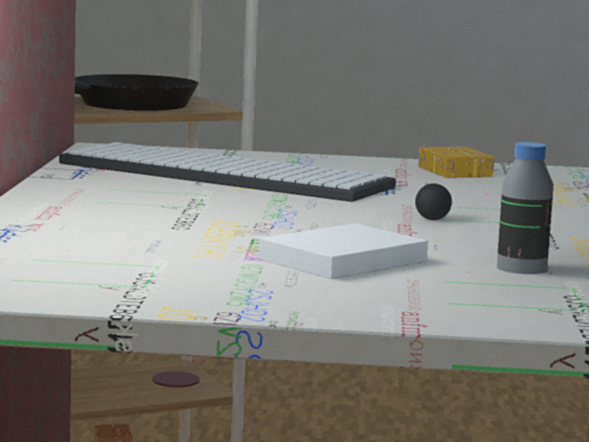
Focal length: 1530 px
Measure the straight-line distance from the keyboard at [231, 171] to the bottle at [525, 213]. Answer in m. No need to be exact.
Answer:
About 0.5 meters
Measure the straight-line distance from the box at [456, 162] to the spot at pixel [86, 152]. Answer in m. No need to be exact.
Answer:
About 0.5 meters
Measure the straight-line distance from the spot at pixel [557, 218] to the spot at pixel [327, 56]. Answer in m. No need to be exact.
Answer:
About 3.7 meters
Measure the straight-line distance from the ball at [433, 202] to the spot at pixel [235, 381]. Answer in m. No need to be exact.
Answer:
About 1.3 meters
